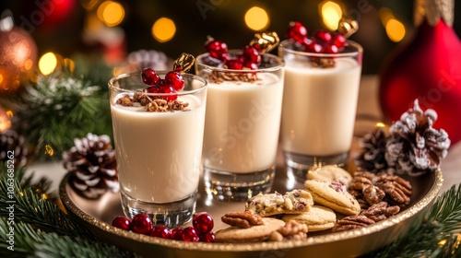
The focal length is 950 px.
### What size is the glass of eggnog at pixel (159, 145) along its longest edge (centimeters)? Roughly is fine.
It comes to about 10 cm.

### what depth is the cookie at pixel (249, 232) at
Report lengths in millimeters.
561 mm.

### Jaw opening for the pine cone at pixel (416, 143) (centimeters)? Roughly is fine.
Around 5 cm across.

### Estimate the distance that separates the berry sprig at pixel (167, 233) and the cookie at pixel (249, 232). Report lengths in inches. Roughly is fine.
Best guess: 2 in.

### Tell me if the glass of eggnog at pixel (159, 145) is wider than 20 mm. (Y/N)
Y

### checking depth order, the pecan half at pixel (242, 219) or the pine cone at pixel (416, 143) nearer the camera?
I'd say the pecan half.

